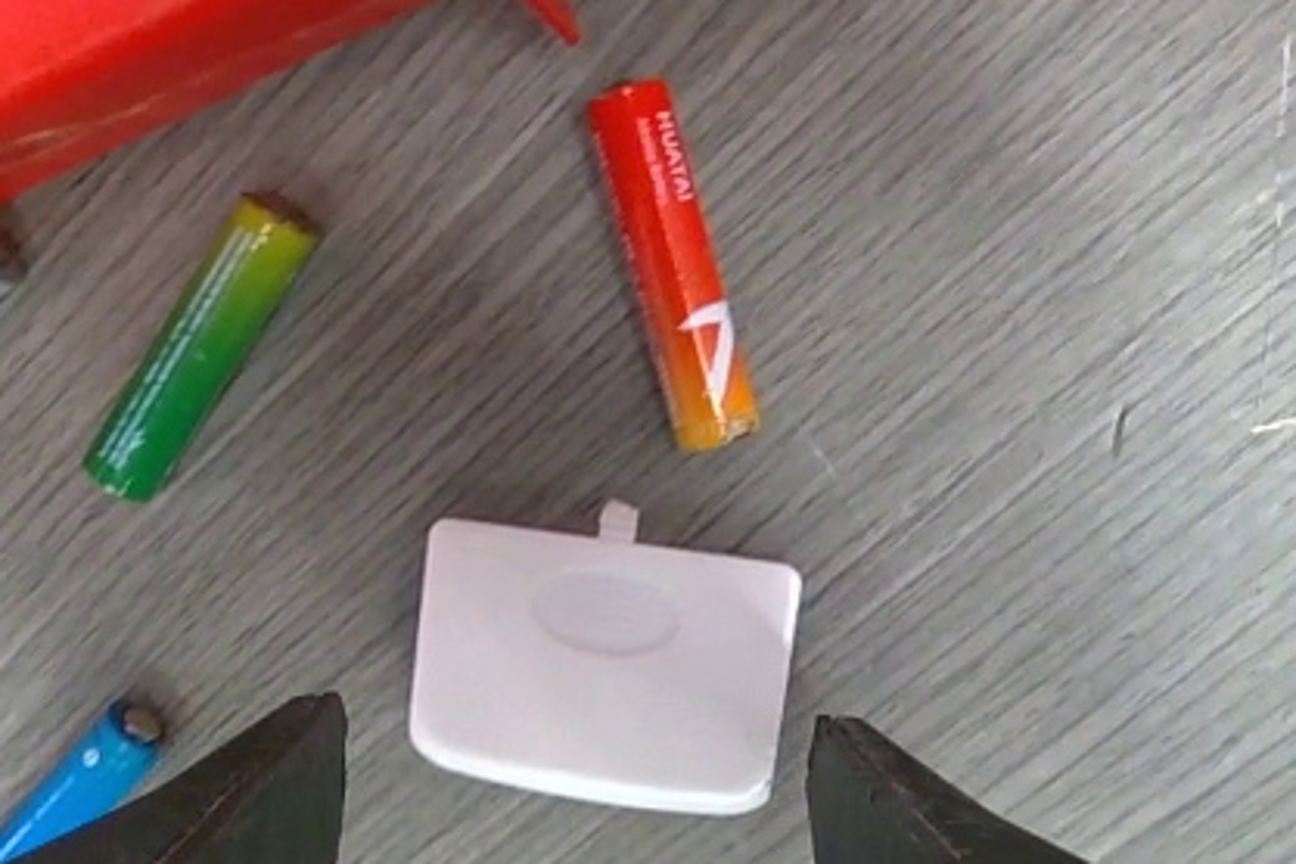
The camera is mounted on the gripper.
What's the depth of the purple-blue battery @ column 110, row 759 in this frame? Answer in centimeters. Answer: 16.7
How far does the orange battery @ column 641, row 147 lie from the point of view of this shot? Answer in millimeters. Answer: 139
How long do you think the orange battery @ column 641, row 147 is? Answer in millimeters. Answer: 43
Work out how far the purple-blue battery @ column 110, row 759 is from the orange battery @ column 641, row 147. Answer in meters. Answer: 0.107
